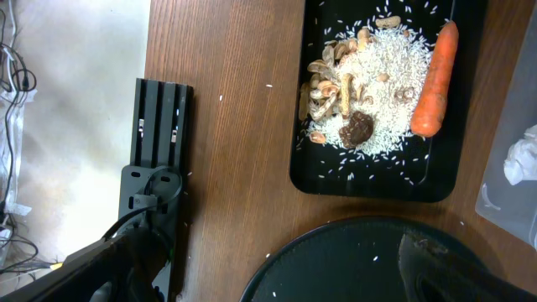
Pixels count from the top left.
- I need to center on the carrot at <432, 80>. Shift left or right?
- Looks like right.
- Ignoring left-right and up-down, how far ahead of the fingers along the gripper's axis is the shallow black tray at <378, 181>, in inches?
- 8.6 inches along the approach axis.
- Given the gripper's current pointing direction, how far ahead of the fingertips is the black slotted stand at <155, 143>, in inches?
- I'd say 8.7 inches.
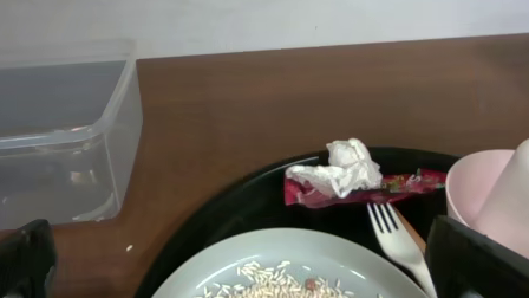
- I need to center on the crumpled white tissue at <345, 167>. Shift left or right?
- Looks like right.
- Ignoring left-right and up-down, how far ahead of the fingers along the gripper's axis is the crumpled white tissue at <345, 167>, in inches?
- 7.5 inches along the approach axis.
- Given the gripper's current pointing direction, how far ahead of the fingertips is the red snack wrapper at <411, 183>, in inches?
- I'd say 7.1 inches.
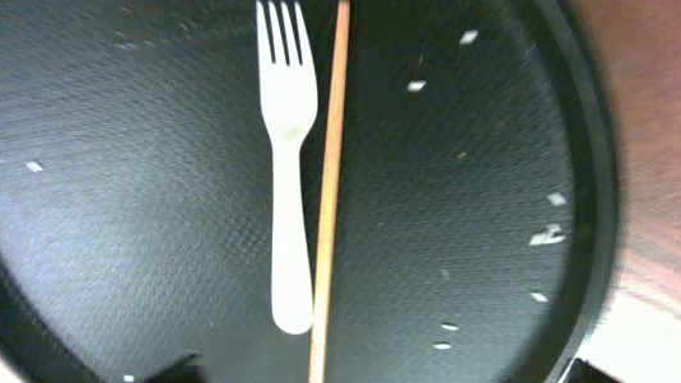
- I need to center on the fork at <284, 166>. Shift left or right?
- Looks like left.
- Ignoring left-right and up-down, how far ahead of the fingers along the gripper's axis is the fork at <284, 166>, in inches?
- 4.7 inches along the approach axis.
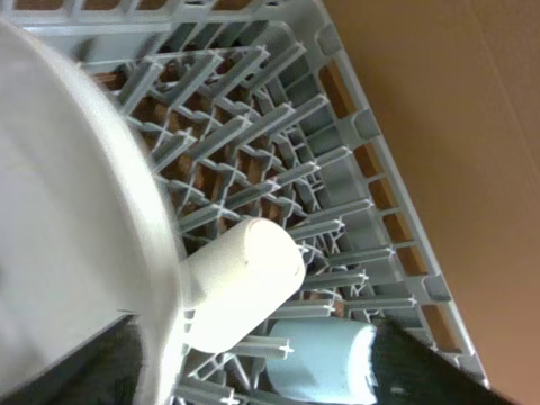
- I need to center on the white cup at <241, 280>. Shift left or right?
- Looks like left.
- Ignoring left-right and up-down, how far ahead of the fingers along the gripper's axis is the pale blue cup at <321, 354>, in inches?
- 5.3 inches along the approach axis.
